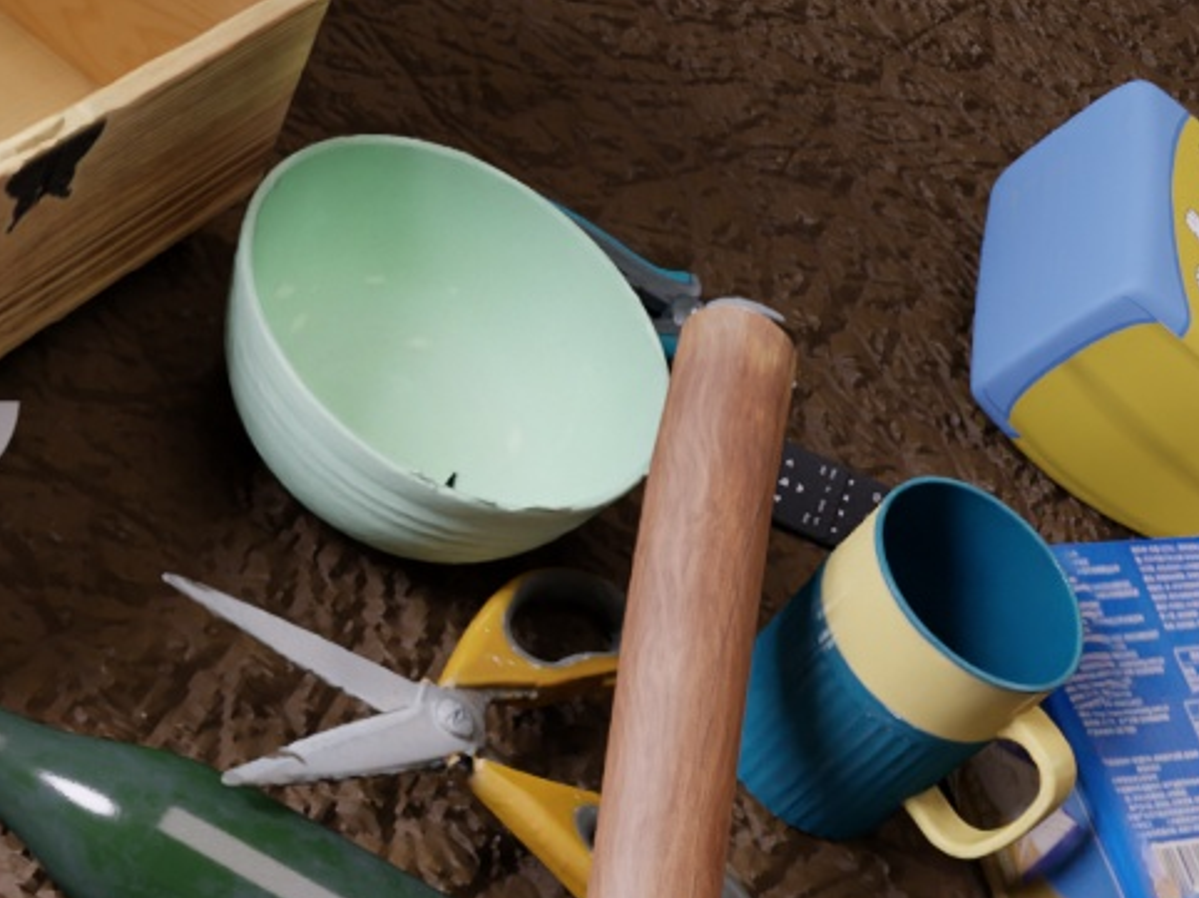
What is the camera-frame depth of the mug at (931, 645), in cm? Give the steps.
Edge pixels: (943, 477), (945, 852)
Real size across the line of sight ~ 12.6 cm
Size in the image = sqrt((945 - 943)**2 + (852 - 477)**2) = 375 px
Focal length ~ 2280 px
Depth = focal length * real size / size in the image = 2280 * 12.6 / 375 = 76.6 cm
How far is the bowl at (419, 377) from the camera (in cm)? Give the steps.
Edge pixels: (226, 349), (665, 349)
Real size across the line of sight ~ 14.3 cm
Size in the image = 665 - 226 = 439 px
Depth = focal length * real size / size in the image = 2280 * 14.3 / 439 = 74.3 cm
